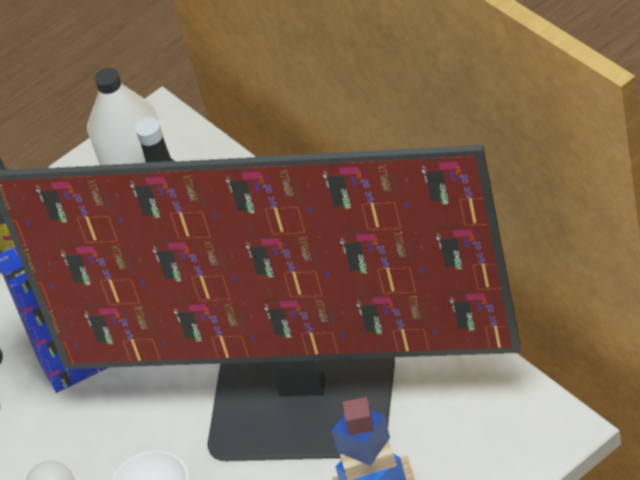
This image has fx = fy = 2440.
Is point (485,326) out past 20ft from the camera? No
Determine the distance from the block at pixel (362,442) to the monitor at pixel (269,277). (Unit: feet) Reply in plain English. Around 0.7ft.
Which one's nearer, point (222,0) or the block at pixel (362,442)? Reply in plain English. the block at pixel (362,442)
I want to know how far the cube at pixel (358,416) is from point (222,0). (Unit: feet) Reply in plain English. Just about 2.4ft.
